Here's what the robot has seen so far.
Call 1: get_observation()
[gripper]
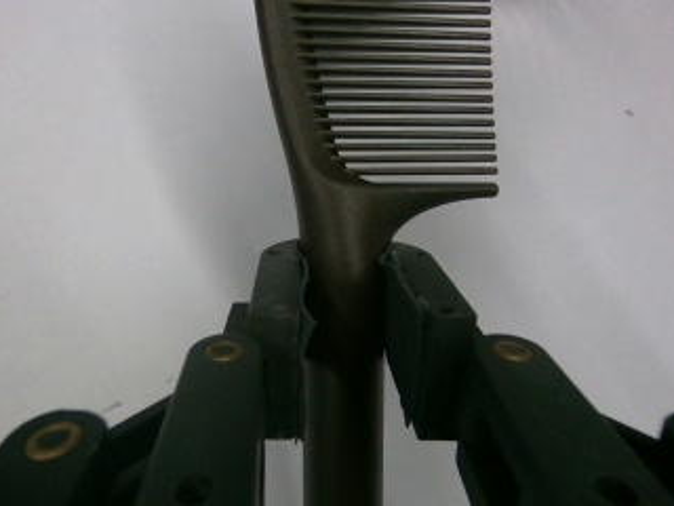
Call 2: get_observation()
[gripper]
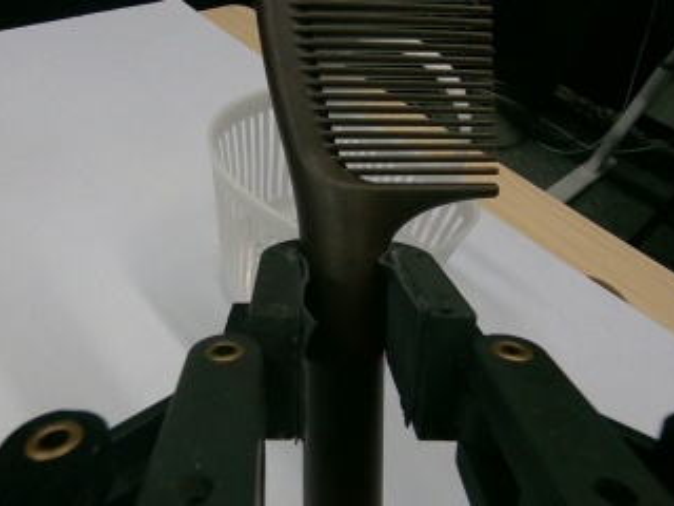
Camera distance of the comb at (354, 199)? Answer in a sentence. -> The estimated depth of the comb at (354, 199) from the camera is 8.0 centimeters.
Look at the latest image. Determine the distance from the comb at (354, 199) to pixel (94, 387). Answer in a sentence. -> The distance of the comb at (354, 199) from pixel (94, 387) is about 20.7 centimeters.
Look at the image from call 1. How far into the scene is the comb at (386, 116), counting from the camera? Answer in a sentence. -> Along the camera's viewing axis, the comb at (386, 116) is 8.0 centimeters out.
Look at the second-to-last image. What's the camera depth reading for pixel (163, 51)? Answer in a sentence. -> Pixel (163, 51) sits 16.1 centimeters from the camera.
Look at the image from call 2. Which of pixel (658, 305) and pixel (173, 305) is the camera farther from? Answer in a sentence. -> Between pixel (658, 305) and pixel (173, 305), the greater distance from the camera belongs to pixel (658, 305).
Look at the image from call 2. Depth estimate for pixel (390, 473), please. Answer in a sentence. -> Measured from the camera, pixel (390, 473) is 22.3 centimeters away.
